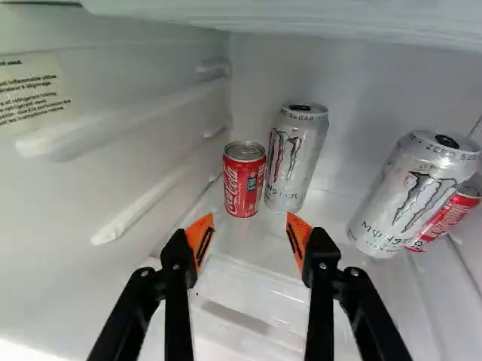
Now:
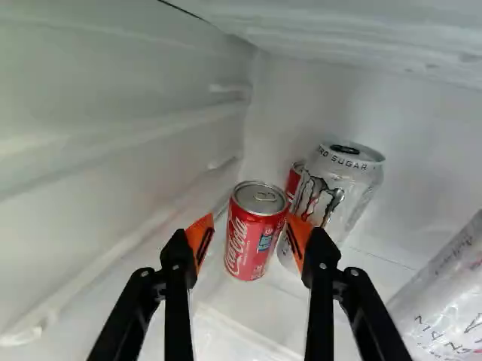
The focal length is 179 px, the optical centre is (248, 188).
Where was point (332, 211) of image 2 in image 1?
[295, 155]
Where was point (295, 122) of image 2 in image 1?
[270, 90]
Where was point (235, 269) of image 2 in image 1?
[233, 209]
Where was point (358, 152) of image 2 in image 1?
[308, 108]
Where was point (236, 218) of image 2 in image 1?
[229, 167]
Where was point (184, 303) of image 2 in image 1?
on the gripper
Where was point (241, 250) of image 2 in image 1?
[235, 193]
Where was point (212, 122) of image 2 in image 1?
[202, 98]
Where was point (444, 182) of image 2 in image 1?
[390, 127]
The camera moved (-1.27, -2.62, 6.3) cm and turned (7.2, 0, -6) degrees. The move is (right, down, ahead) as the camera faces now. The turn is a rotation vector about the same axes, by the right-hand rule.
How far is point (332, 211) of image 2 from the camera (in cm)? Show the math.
In image 1: (295, 155)
Lens distortion: small
With the camera's turn undone = (295, 155) rotated by (-7.2, 0, 6) degrees = (296, 183)
Disparity in x = 296 - 332 = -36 px
Pixels from centre = 296 - 248 = 48 px
Depth = (focal length · move right - pixels from centre · move ahead) / disparity = (179 · (-1.27) - 48 · 6.3) / (-36) = (-227.33 - 302.4) / (-36) = -529.73 / (-36) = 14.7 cm
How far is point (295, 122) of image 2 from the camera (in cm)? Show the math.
In image 1: (270, 90)
Lens distortion: small
With the camera's turn undone = (270, 90) rotated by (-7.2, 0, 6) degrees = (277, 120)
Disparity in x = 277 - 295 = -18 px
Pixels from centre = 277 - 248 = 29 px
Depth = (focal length · move right - pixels from centre · move ahead) / disparity = (179 · (-1.27) - 29 · 6.3) / (-18) = (-227.33 - 182.7) / (-18) = -410.03 / (-18) = 22.8 cm
